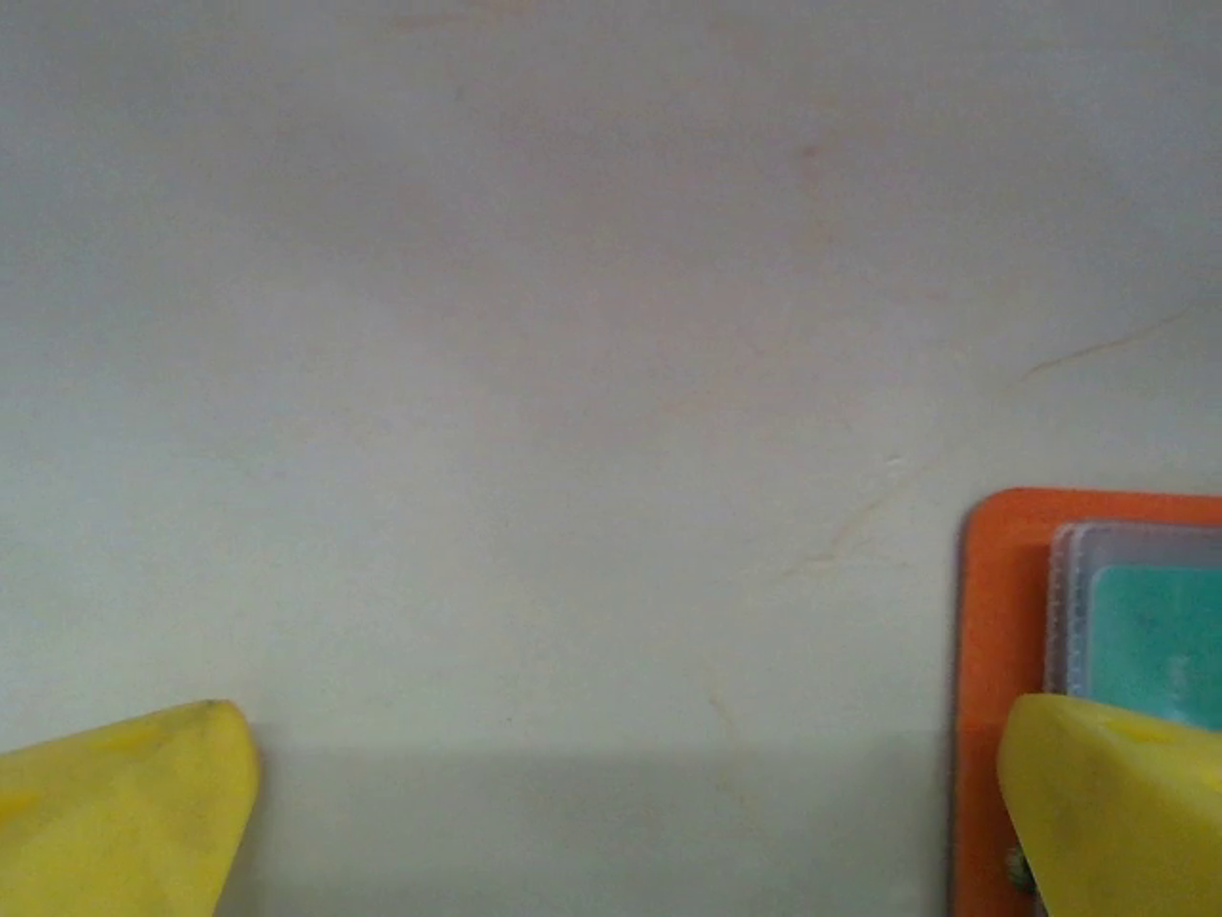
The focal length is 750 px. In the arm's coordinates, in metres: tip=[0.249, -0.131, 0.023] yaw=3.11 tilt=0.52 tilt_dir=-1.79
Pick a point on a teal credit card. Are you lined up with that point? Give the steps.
Teal credit card: at (1156, 616)
Spot straight below the gripper: (617, 717)
Gap right in the picture ≈ 0.071 m
Gap up in the picture ≈ 0.012 m
Picture right, in the arm's axes = (cos(yaw), sin(yaw)) = (cos(3.11), sin(3.11)) = (-1.000, 0.032)
Picture up, in the arm's axes = (-sin(yaw), cos(yaw)) = (-0.032, -1.000)
Move = gap right × picture right + gap up × picture up = 0.071 × (-1.000, 0.032) + 0.012 × (-0.032, -1.000) = (-0.071, -0.010) m
New position = tip + move = (0.249, -0.131) + (-0.071, -0.010) = (0.178, -0.141) m
Distance to move = √((-0.071)² + (-0.010)²) = 0.072 m
Lined up (within 0.02 m)? 0.072 ≥ 0.02, so no
